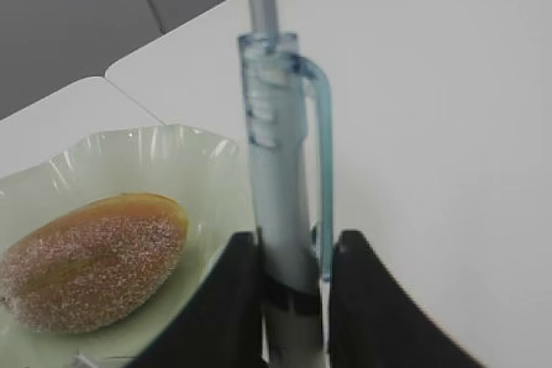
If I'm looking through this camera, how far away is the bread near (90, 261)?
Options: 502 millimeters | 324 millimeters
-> 324 millimeters
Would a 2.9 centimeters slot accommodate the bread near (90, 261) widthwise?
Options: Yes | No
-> No
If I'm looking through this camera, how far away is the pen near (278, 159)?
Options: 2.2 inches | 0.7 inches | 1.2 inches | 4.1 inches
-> 4.1 inches
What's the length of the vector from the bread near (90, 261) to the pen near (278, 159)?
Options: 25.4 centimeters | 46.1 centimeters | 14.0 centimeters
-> 25.4 centimeters
